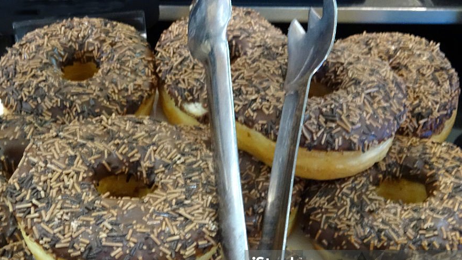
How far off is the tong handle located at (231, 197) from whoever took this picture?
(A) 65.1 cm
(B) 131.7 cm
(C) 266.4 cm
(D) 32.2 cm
(D) 32.2 cm

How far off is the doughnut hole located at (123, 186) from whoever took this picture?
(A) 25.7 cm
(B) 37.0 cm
(B) 37.0 cm

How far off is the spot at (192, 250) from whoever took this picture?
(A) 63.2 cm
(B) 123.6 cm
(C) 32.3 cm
(C) 32.3 cm

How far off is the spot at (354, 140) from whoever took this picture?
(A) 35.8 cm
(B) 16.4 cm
(A) 35.8 cm

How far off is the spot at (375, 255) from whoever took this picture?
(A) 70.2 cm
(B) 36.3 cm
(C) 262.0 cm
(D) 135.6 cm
(B) 36.3 cm

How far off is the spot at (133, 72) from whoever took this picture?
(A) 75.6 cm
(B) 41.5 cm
(B) 41.5 cm

